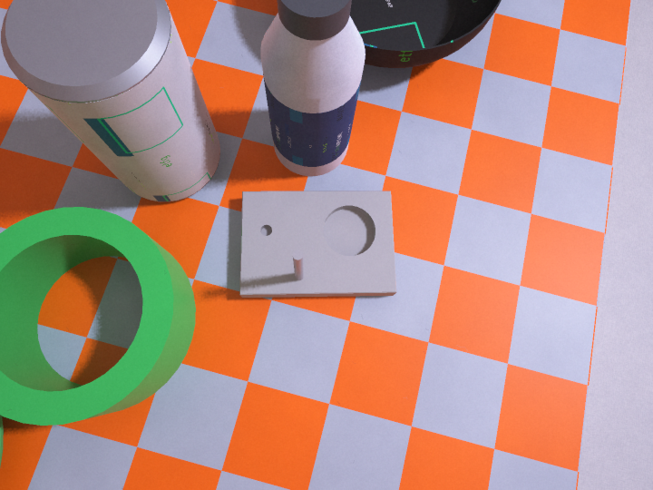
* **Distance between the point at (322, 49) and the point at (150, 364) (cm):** 16
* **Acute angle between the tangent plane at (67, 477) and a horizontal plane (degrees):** 0
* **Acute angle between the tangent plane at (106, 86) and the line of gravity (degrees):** 46
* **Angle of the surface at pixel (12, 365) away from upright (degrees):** 0
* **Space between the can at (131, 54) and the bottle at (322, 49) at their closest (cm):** 3
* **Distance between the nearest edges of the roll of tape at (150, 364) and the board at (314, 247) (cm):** 3
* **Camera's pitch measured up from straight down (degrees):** 15
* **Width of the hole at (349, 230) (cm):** 3
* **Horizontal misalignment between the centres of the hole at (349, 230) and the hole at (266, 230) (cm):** 5
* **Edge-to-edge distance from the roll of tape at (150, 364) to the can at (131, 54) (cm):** 2
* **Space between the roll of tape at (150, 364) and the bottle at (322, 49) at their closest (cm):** 9
